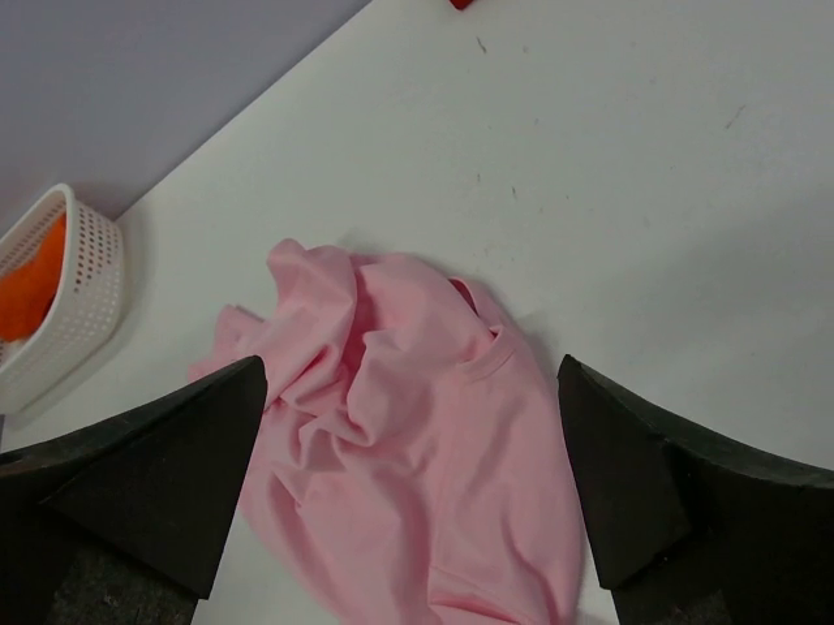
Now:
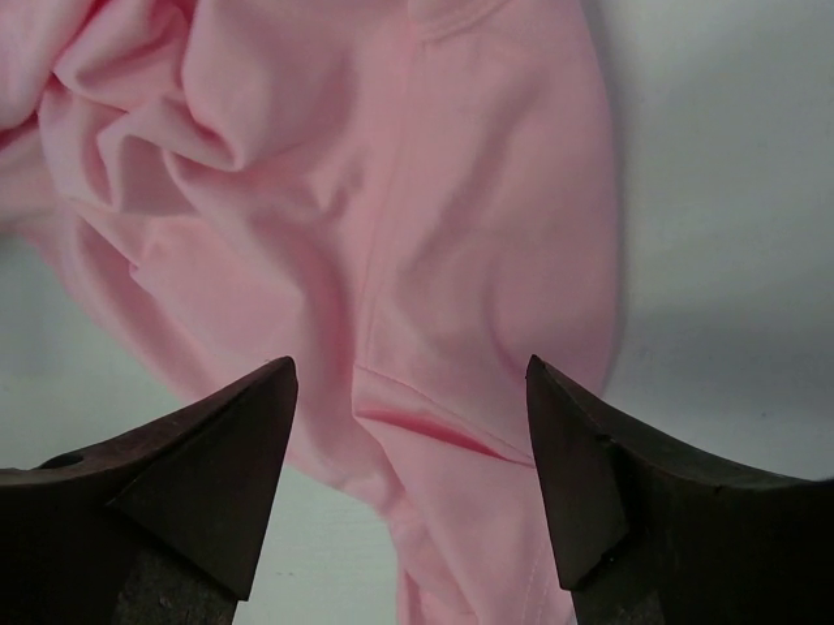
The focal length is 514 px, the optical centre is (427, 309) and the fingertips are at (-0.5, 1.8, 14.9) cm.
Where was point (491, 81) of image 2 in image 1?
[498, 400]
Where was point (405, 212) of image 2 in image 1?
[459, 468]
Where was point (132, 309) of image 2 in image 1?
[291, 532]
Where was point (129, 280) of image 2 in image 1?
[294, 513]
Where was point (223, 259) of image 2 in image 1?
[354, 498]
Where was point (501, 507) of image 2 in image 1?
out of view
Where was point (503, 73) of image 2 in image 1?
[503, 397]
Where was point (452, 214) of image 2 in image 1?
[483, 468]
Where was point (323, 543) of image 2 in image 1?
out of view
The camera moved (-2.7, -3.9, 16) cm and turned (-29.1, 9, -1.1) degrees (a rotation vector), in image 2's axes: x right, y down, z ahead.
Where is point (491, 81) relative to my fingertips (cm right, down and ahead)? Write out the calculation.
Match in image 1: (498, 400)
Lens distortion: small
With the camera's turn undone = (498, 400) rotated by (29.1, -9, 1.1) degrees = (417, 132)
Parallax in x = 417 - 491 = -74 px
Pixels from centre = 417 - 427 = -10 px
Depth = (focal length × move right - pixels from centre × move ahead) / parallax = (514 × (-2.7) - (-10) × 16) / (-74) = (-1387.8 - (-160)) / (-74) = -1227.8 / (-74) = 16.6 cm
Right of the camera = (x - centre x) × depth / focal length = (491 - 427) × 16.6 / 514 = 2.1 cm
Down from the camera = (y - centre y) × depth / focal length = (81 - 309) × 16.6 / 514 = -7.4 cm
From the fingertips = (right, down, depth) - fingertips = (2.1, -7.4, 16.6) - (-0.5, 1.8, 14.9) = (2.6, -9.2, 1.7) cm
Would closing now pinch that exact spot? no
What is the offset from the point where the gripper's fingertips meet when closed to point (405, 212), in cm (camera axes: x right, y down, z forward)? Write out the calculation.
Match in image 1: (459, 468)
Lens distortion: small
With the camera's turn undone = (459, 468) rotated by (29.1, -9, 1.1) degrees = (376, 200)
Parallax in x = 376 - 405 = -29 px
Pixels from centre = 376 - 427 = -51 px
Depth = (focal length × move right - pixels from centre × move ahead) / parallax = (514 × (-2.7) - (-51) × 16) / (-29) = (-1387.8 - (-816)) / (-29) = -571.8 / (-29) = 19.7 cm
Right of the camera = (x - centre x) × depth / focal length = (405 - 427) × 19.7 / 514 = -0.8 cm
Down from the camera = (y - centre y) × depth / focal length = (212 - 309) × 19.7 / 514 = -3.7 cm
From the fingertips = (right, down, depth) - fingertips = (-0.8, -3.7, 19.7) - (-0.5, 1.8, 14.9) = (-0.3, -5.5, 4.8) cm
Would closing now pinch that exact spot? no
